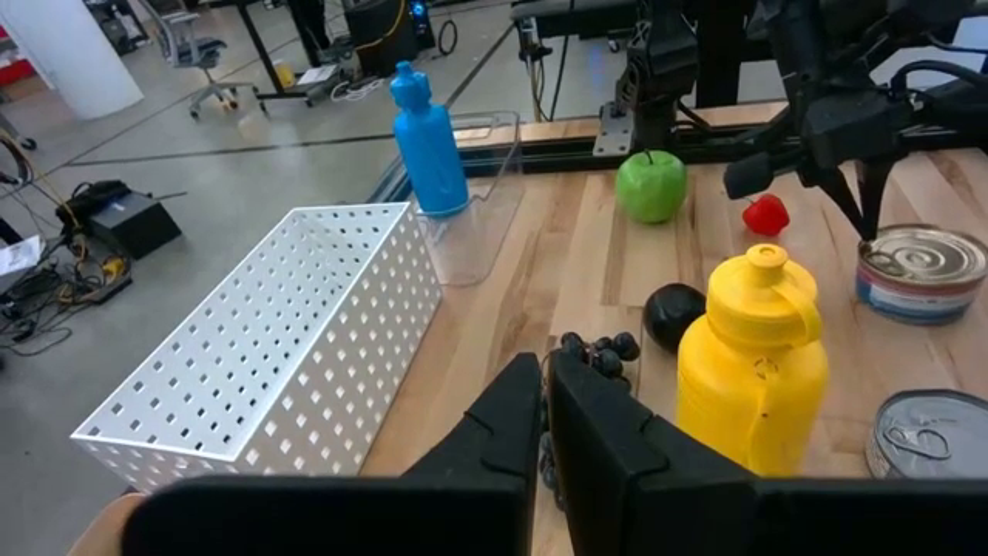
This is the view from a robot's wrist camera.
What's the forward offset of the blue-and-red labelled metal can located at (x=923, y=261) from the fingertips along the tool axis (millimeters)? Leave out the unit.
290
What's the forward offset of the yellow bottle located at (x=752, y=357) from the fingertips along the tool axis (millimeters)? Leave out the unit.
116
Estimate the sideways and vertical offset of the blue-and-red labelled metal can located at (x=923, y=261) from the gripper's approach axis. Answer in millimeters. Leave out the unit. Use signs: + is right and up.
336, -67
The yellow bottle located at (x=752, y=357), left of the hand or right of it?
right
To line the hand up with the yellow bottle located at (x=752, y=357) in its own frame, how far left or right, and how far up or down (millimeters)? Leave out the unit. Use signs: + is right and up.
111, -60
